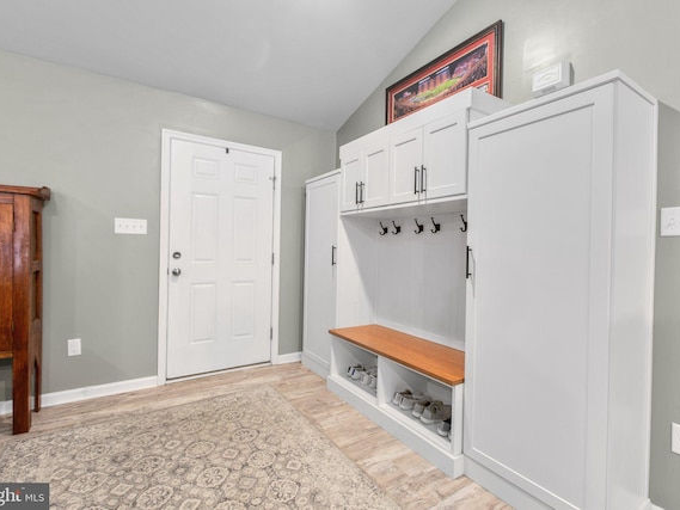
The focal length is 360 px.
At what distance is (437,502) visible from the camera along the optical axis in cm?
163

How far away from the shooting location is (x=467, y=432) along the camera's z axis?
1819 millimetres

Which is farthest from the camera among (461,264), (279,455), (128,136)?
(128,136)

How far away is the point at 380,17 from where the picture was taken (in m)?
2.62

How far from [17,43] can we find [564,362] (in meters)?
3.67

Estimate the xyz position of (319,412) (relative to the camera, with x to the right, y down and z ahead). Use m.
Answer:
(-0.14, 1.10, 2.54)

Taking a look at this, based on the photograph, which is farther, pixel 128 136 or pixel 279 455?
pixel 128 136

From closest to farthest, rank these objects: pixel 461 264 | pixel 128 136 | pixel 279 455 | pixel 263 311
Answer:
pixel 279 455 → pixel 461 264 → pixel 128 136 → pixel 263 311

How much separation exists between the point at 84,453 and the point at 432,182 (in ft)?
8.01

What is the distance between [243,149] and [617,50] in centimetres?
276

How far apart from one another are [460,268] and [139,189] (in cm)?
254

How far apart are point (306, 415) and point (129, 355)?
1.54 metres

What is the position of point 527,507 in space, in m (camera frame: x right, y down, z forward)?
(0.82, 1.09, 1.55)

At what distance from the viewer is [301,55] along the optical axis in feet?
9.54

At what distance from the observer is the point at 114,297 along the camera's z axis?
9.41 ft

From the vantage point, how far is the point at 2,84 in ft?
8.14

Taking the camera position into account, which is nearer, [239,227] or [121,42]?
[121,42]

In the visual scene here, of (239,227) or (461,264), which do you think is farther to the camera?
(239,227)

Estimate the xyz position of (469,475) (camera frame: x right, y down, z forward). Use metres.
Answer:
(0.65, 1.12, 1.81)

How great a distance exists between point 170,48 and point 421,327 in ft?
9.05

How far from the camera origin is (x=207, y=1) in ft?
7.76

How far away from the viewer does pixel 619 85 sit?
129 cm

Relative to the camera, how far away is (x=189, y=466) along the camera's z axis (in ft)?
6.21
